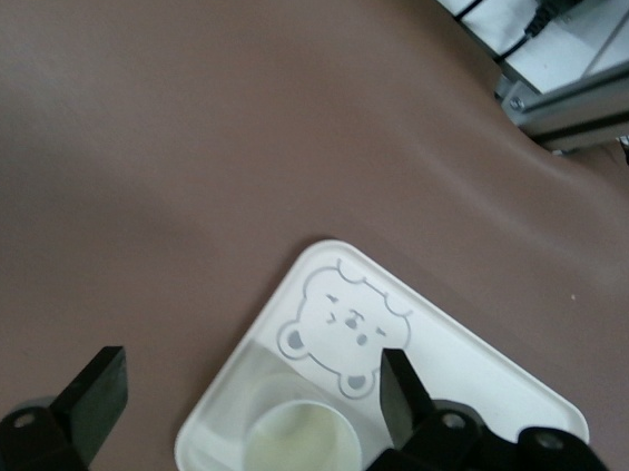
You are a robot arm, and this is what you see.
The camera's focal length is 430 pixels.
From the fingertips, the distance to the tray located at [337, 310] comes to 19.9 cm.
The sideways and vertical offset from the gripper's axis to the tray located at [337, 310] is 5.7 cm right and 3.7 cm down.
